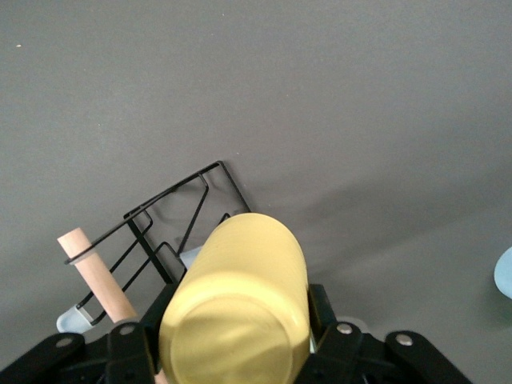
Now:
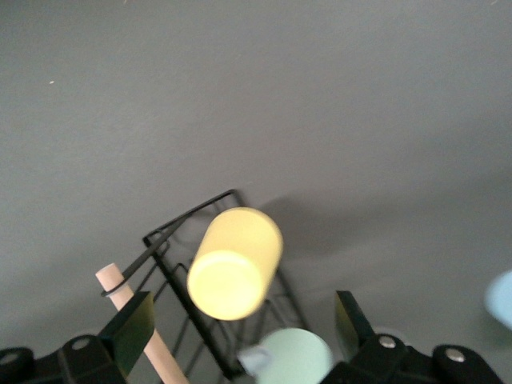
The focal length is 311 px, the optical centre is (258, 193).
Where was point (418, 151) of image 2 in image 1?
[417, 115]
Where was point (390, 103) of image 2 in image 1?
[387, 63]
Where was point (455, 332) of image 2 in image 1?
[457, 309]
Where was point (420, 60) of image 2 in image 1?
[419, 15]
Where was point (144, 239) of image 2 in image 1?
[126, 217]
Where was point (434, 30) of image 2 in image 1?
out of view
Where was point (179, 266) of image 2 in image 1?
[164, 244]
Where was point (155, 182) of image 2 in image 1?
[136, 155]
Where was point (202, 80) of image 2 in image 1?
[183, 41]
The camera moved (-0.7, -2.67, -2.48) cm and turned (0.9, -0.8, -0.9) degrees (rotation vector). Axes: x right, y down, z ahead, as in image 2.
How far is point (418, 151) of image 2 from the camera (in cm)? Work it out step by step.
Match in image 1: (417, 115)
Lens distortion: small
Without the rotation = (417, 115) rotated by (-0.9, 0.8, 0.9) degrees = (423, 122)
Disparity in y = 122 - 151 = -29 px
Pixels from centre = 122 - 193 = -71 px
Depth = (focal length × move down - pixels from centre × move ahead) / disparity = (311 × (-2.67) - (-71) × (-2.48)) / (-29) = (-830.37 - 176.08) / (-29) = -1006.45 / (-29) = 34.7 cm
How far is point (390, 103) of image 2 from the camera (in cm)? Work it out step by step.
Match in image 1: (387, 63)
Lens distortion: small
Without the rotation = (387, 63) rotated by (-0.9, 0.8, 0.9) degrees = (393, 70)
Disparity in y = 70 - 103 = -33 px
Pixels from centre = 70 - 193 = -123 px
Depth = (focal length × move down - pixels from centre × move ahead) / disparity = (311 × (-2.67) - (-123) × (-2.48)) / (-33) = (-830.37 - 305.04) / (-33) = -1135.41 / (-33) = 34.4 cm
